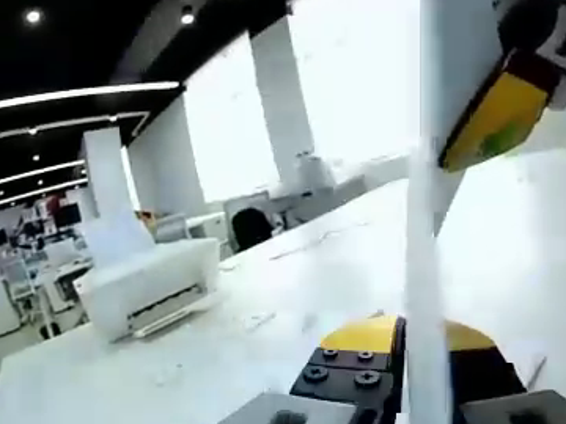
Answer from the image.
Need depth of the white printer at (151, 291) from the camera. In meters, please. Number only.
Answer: 0.797
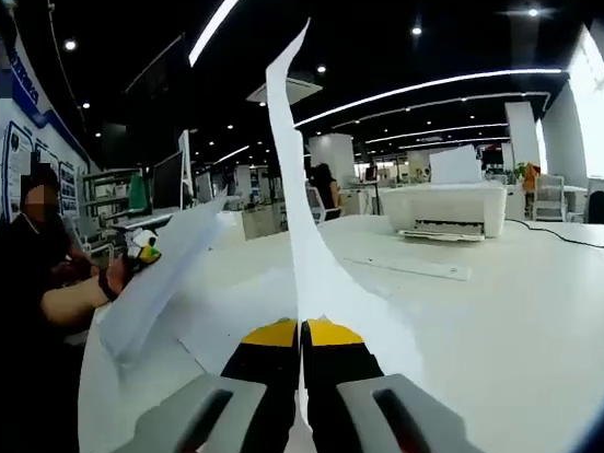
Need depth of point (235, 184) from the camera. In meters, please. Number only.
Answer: 5.167
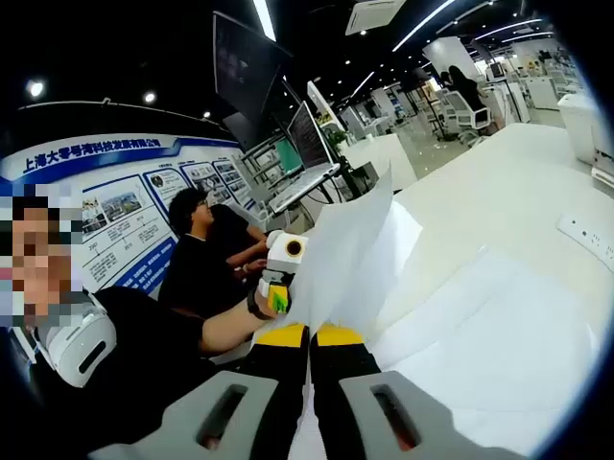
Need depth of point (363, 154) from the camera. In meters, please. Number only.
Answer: 1.761
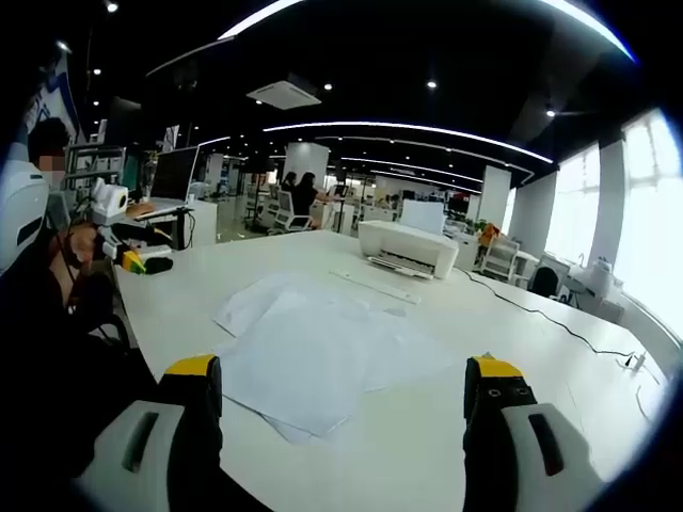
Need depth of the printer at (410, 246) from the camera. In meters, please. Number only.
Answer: 0.868
